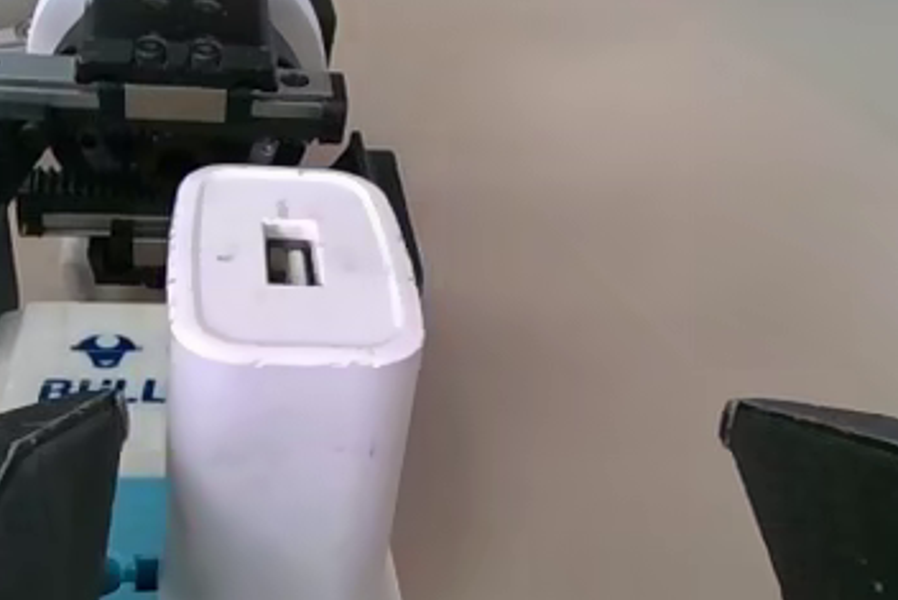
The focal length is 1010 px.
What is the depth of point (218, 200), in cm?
10.9
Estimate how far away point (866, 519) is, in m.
0.078
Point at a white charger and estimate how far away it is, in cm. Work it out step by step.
Position in the image: (284, 455)
Opposite edges: (170, 435), (405, 440)
Size in pixels = sqrt((405 - 170)^2 + (440 - 435)^2) = 235 px
Physical size: about 2.2 cm
Distance from the camera = focal length * physical size / size in pixels = 1010 * 2.2 / 235 = 9.5 cm
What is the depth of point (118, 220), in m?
0.193
